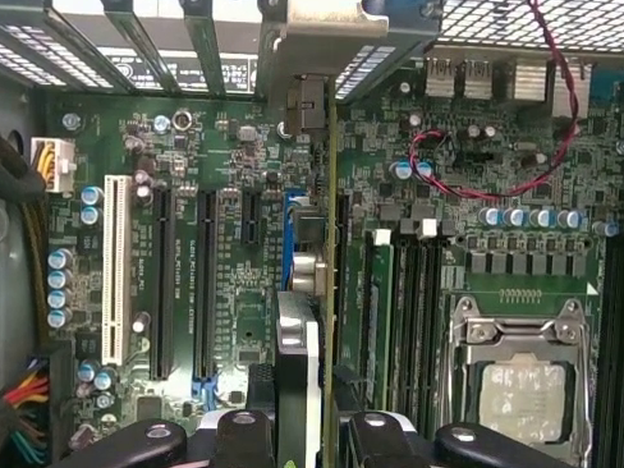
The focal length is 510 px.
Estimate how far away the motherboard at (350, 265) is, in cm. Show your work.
Actual size: about 27.3 cm
Edge pixels: (48, 262), (608, 269)
Apparent size = sqrt((608 - 48)^2 + (269 - 262)^2) = 560 px
Distance = focal length * actual size / apparent size = 510 * 27.3 / 560 = 24.9 cm
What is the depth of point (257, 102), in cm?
23.9
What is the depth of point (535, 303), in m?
0.250
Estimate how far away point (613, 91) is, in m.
0.243
